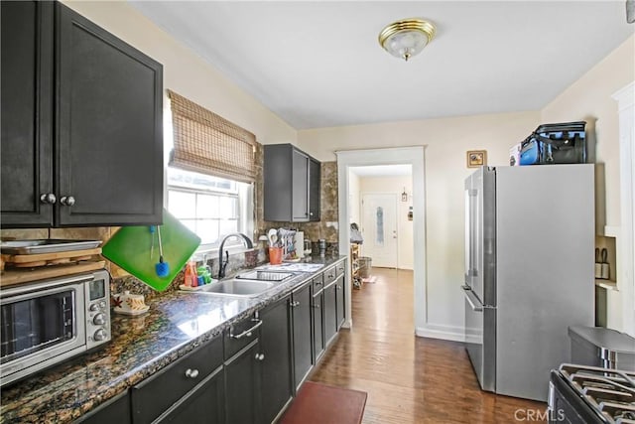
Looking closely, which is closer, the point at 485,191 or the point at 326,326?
the point at 485,191

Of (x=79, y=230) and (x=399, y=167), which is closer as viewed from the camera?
(x=79, y=230)

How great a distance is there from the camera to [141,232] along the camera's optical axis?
5.56ft

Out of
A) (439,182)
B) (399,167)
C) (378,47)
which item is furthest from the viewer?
(399,167)

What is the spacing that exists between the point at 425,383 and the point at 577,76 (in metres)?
2.84

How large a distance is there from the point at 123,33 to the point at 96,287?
4.48 feet

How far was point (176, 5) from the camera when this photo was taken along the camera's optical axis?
1677mm

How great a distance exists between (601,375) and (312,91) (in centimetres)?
265

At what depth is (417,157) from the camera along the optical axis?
146 inches

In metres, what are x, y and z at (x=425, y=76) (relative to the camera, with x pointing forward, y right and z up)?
(2.56, 0.88, 1.10)

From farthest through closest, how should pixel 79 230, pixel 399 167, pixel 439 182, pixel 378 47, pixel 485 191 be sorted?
pixel 399 167 → pixel 439 182 → pixel 485 191 → pixel 378 47 → pixel 79 230

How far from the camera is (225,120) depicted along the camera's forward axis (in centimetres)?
253

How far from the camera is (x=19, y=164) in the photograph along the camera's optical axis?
919 millimetres

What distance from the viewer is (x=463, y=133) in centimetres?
358

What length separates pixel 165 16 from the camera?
5.83ft

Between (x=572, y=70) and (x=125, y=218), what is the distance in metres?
3.22

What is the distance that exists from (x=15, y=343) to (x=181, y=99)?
1607 mm

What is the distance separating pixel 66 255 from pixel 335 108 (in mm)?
2789

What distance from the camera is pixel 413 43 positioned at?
195cm

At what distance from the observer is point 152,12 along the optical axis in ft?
5.73

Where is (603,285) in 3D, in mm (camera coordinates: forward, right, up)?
(2230, 2043, -524)

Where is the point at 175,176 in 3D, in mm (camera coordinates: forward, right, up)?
(2174, -991, 248)

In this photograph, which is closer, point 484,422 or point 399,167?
point 484,422
